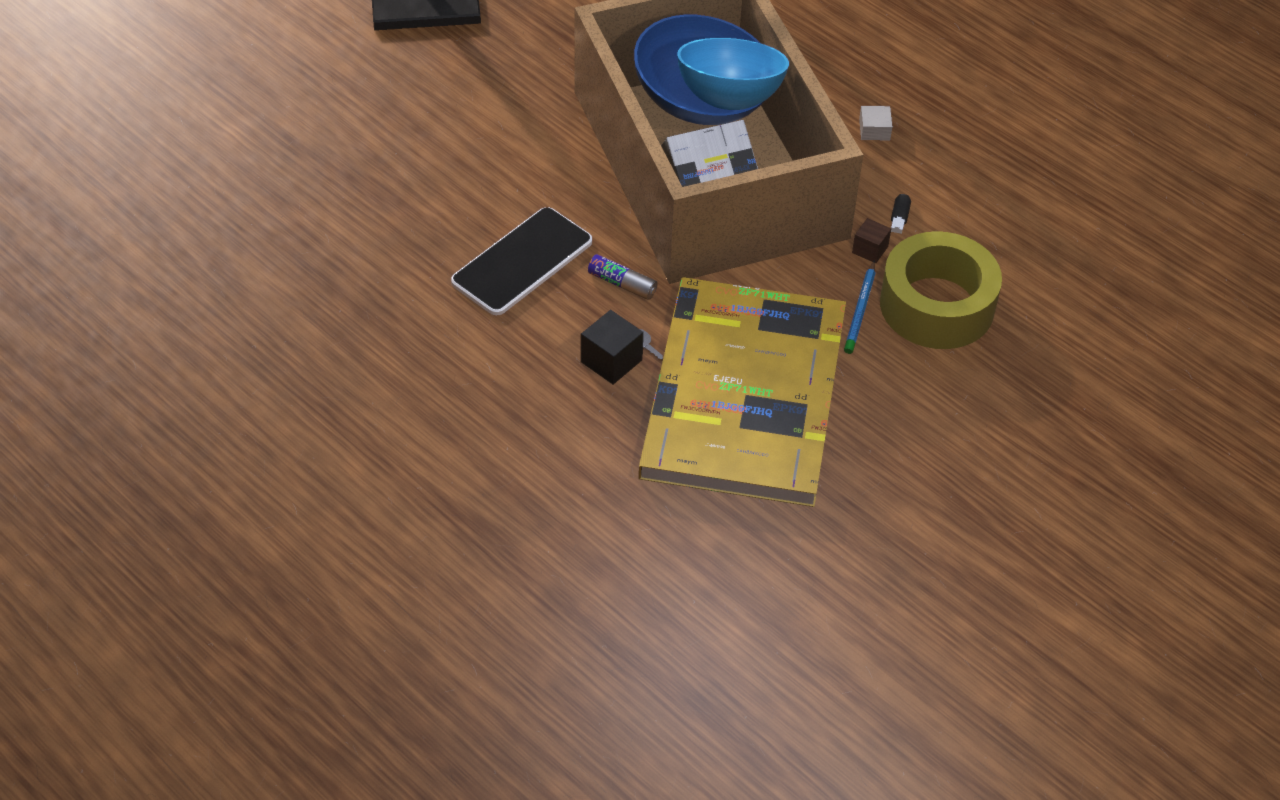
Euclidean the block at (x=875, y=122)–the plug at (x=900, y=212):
0.13 metres
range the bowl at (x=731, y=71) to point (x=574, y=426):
0.44 metres
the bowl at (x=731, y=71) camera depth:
2.13 metres
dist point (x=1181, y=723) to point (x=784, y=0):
0.99 metres
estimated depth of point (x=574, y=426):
1.94 metres
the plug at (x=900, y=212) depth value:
2.12 metres
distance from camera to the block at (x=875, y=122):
2.19 metres
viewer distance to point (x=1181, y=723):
1.75 metres
